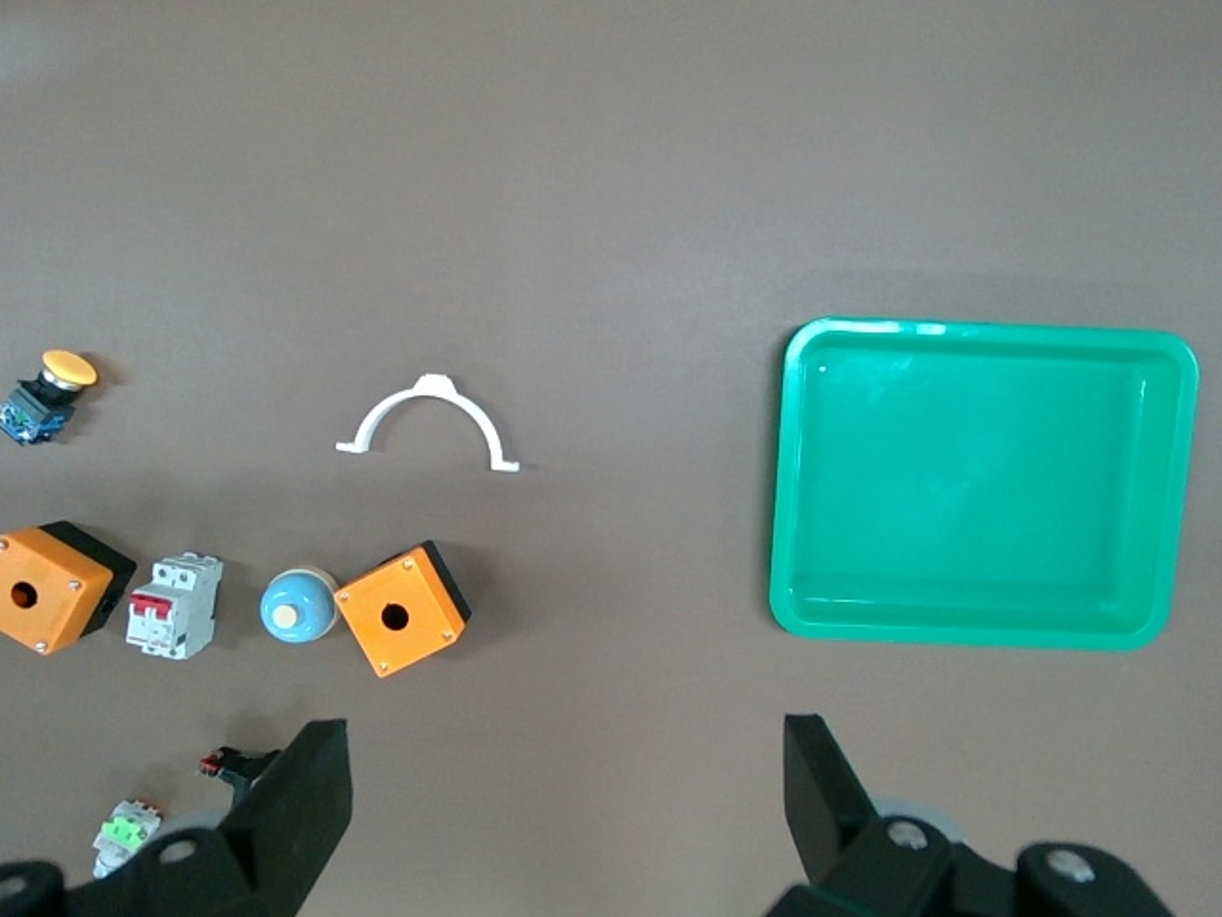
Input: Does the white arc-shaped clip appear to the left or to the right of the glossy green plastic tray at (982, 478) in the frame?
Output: Left
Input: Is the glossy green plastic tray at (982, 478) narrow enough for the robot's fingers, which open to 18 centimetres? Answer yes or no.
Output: No
